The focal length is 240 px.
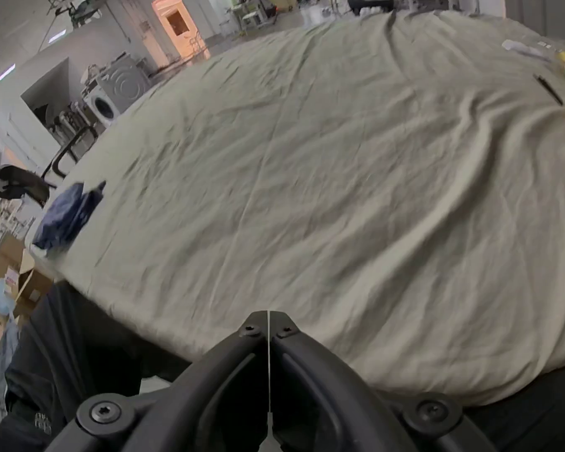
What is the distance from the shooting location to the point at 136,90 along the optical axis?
210.6 centimetres

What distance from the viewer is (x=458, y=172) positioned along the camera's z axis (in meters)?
0.184

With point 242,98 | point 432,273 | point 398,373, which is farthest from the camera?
point 242,98

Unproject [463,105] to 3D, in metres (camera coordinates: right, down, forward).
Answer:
(0.242, -0.153, 0.225)

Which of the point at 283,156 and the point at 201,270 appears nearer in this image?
the point at 201,270

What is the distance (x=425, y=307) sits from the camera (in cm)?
13.9

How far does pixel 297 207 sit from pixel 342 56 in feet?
1.329

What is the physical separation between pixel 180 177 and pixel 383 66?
0.398m

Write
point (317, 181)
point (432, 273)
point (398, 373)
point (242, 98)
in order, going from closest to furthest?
1. point (398, 373)
2. point (432, 273)
3. point (317, 181)
4. point (242, 98)

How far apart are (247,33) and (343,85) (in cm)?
576.1

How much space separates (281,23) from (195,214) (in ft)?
18.367

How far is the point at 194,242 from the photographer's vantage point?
0.241 metres

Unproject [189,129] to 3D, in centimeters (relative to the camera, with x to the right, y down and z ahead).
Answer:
(-18.4, -19.0, 41.9)

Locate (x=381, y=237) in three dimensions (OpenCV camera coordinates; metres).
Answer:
(0.079, 0.010, 0.179)

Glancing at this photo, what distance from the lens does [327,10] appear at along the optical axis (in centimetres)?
350.4

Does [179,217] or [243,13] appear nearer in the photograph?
[179,217]

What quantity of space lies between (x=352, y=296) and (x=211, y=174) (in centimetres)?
23.5

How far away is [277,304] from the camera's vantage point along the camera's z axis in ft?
0.583

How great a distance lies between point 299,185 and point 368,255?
0.340 feet

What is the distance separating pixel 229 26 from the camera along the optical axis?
489.1cm

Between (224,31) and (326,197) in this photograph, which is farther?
(224,31)

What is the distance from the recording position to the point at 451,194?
17.5 cm

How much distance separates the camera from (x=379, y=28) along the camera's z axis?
0.489 meters
